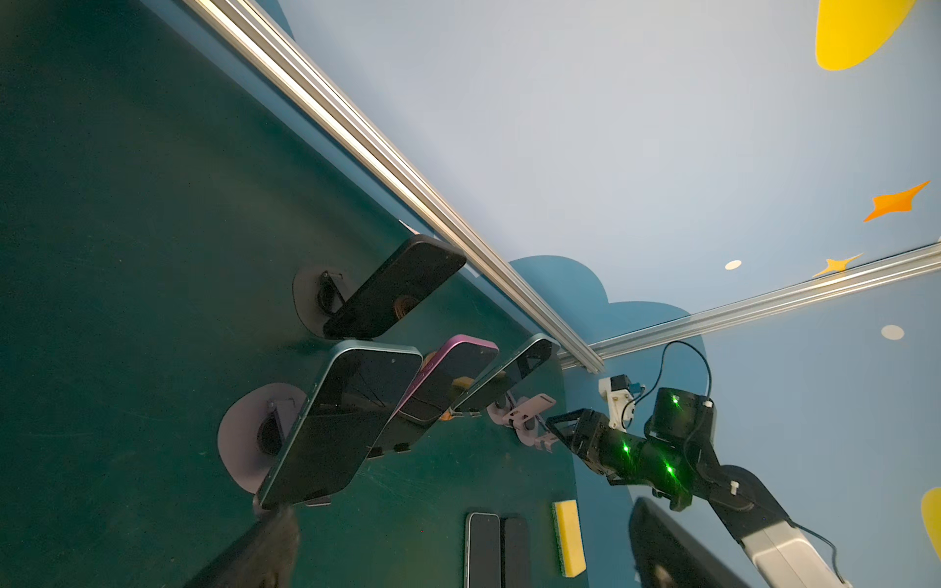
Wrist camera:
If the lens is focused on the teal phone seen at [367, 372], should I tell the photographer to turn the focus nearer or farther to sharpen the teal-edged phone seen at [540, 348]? Farther.
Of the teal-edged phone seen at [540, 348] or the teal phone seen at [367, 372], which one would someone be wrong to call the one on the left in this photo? The teal-edged phone.
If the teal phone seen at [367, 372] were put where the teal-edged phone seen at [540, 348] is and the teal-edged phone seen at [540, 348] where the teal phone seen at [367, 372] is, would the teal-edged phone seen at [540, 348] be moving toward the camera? Yes.
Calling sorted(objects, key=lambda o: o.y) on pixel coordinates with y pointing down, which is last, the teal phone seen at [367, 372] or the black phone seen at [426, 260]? The teal phone.
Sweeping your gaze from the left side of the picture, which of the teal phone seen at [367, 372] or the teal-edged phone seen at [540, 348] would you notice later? The teal-edged phone.
